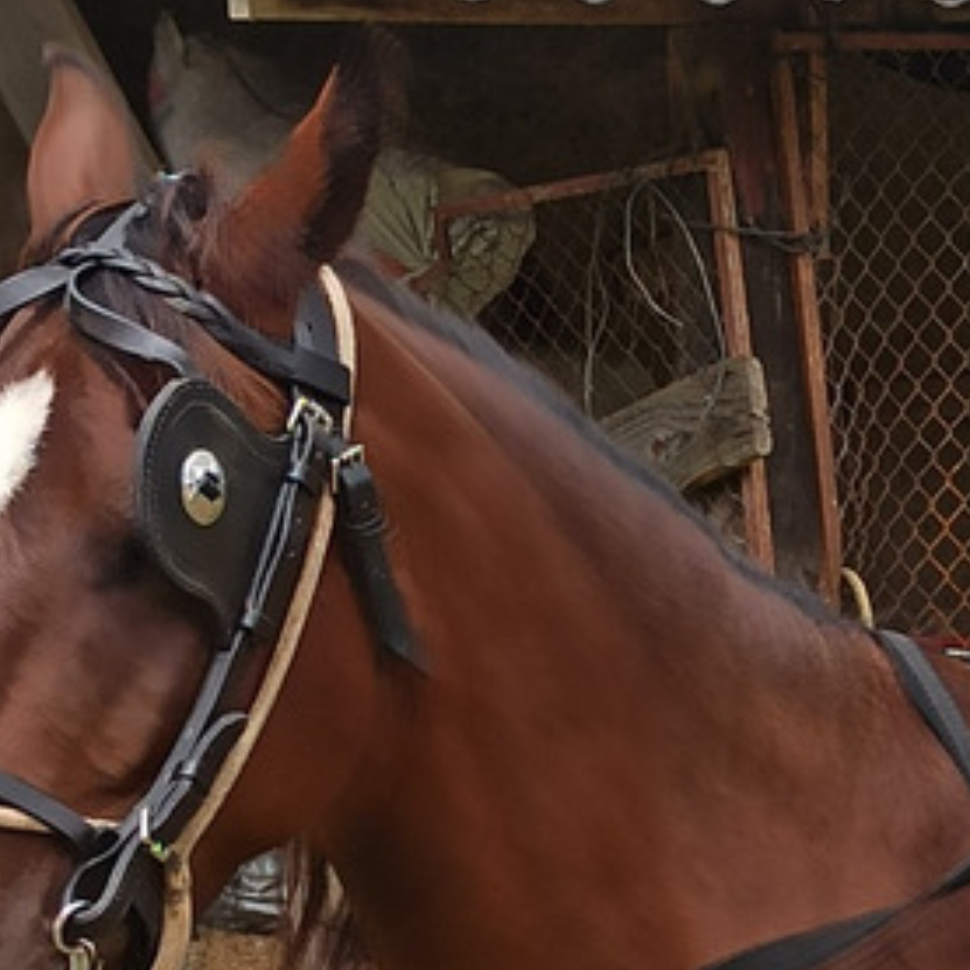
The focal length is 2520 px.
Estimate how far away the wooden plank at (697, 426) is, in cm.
538.3
